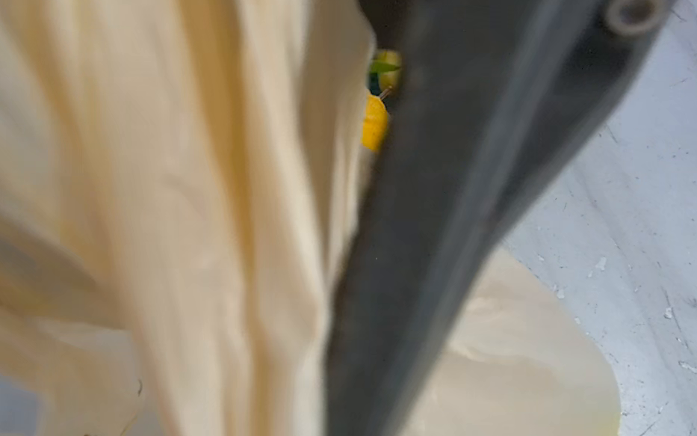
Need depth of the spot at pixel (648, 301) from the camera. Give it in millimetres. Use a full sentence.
From the viewpoint of this photo, the spot at pixel (648, 301) is 344 millimeters away.
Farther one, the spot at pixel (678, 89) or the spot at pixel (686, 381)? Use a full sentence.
Between the spot at pixel (686, 381) and the spot at pixel (678, 89), the one that lies farther from the camera is the spot at pixel (678, 89).
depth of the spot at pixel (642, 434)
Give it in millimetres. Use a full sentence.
Along the camera's viewing axis, the spot at pixel (642, 434) is 303 millimeters out.
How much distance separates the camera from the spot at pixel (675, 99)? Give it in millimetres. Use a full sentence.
In this image, the depth of the spot at pixel (675, 99) is roughly 425 millimeters.
